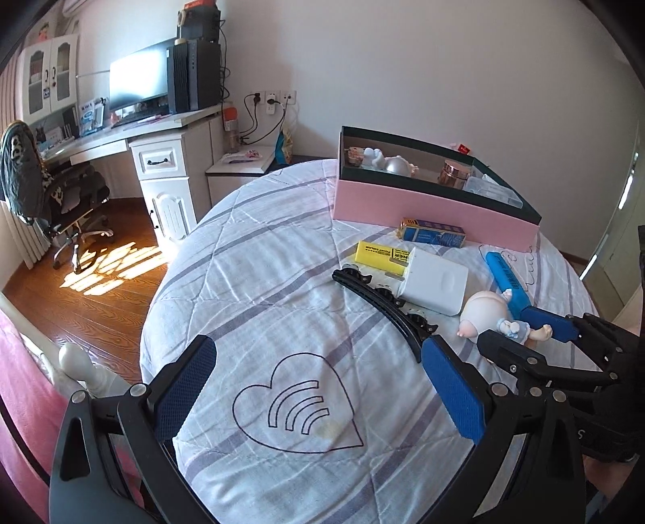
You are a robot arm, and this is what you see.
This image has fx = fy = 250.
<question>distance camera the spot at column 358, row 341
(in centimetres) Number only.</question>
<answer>15.4</answer>
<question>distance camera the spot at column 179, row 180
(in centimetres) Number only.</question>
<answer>91.6</answer>
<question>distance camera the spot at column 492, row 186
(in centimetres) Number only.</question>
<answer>24.9</answer>
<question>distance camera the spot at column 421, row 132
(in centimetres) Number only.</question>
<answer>121.0</answer>
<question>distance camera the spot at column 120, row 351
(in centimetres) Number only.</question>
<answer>76.5</answer>
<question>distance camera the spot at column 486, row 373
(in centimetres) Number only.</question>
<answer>13.4</answer>
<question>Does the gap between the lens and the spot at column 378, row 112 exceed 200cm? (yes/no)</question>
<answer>No.</answer>
